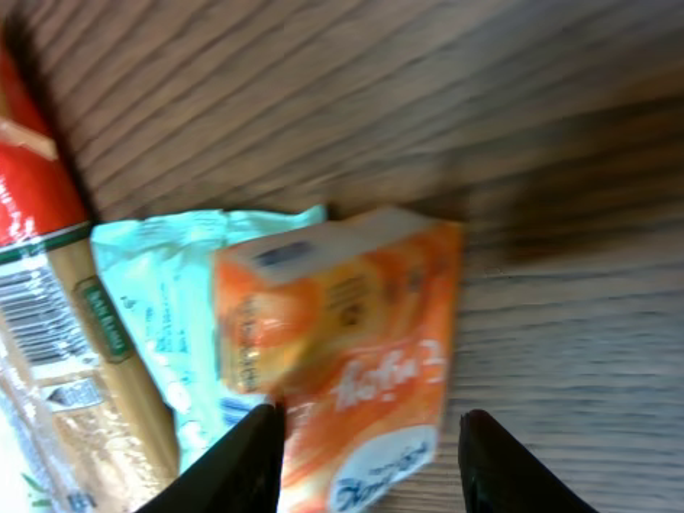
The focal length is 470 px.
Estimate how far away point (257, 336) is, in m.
0.085
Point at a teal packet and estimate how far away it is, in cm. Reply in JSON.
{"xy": [152, 252], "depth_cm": 13.8}
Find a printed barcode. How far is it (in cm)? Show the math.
Pixel: (26, 292)
Opposite edges: (15, 269), (61, 360)
Apparent size = √((61 − 15)² + (360 − 269)²) = 102 px
Physical size ≈ 3.5 cm
Distance from the camera = focal length × physical size / apparent size = 470 × 3.5 / 102 = 16.1 cm
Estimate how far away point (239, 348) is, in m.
0.087
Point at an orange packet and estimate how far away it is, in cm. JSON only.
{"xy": [336, 290], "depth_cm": 8.8}
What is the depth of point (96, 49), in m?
0.147
